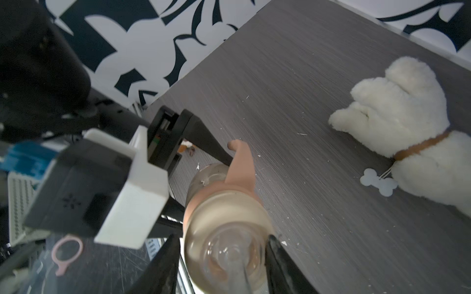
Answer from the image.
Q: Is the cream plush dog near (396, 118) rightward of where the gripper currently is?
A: yes
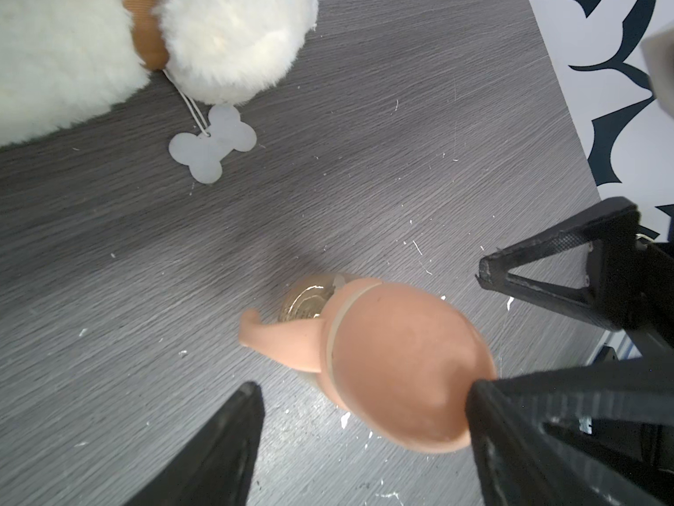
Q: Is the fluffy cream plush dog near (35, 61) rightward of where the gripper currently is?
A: no
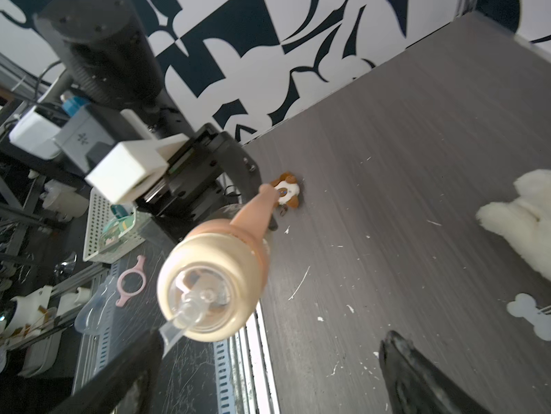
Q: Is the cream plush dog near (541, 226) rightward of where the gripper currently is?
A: yes
